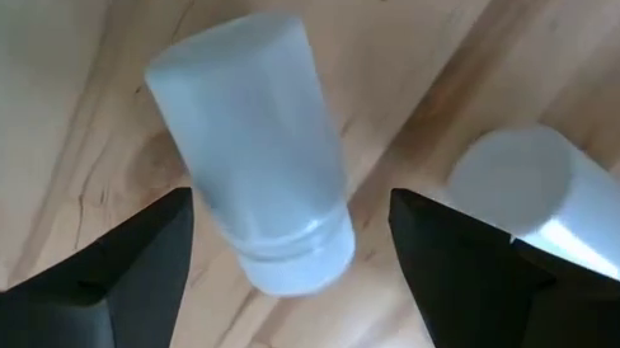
> Which way and how far, horizontally and vertically, to line the fingers up with the bottle at (233,81)? I need it in millimeters.
16 left, 36 up
> Tell me how far into the scene the bottle at (233,81) sits, measured from the camera. I need it in millimeters. Just the number.
84
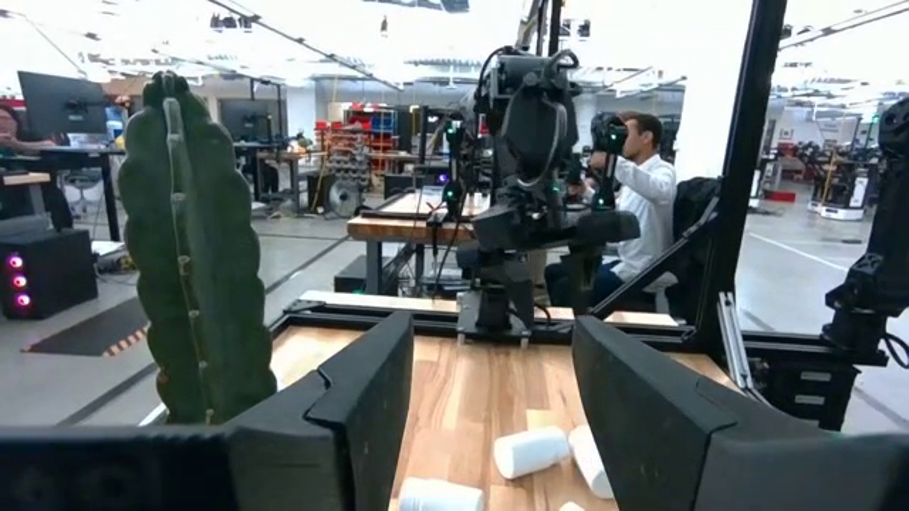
> Which way and how far, horizontally and vertically, to line the fingers up with the cactus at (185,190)? I need it in millimeters.
158 left, 6 up
> Tell me how far into the scene the cactus sits, measured from the camera. I need it in millimeters. Just the number.
247
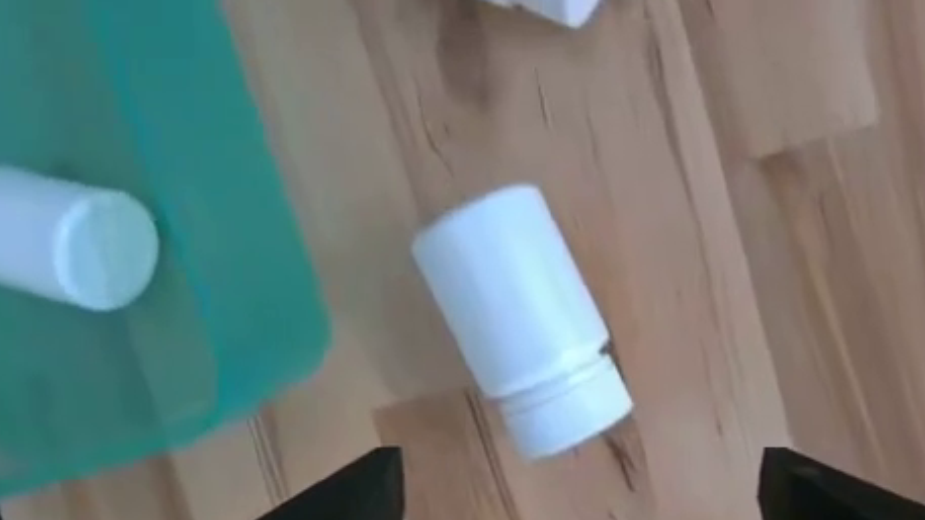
> Which way and how far, horizontally and vertically, to line the fingers up with the bottle at (492,257)? I need it in millimeters.
20 left, 20 up
> Tell me how far into the scene the bottle at (492,257) sits, measured from the camera. I need it in millimeters. Just the number.
172
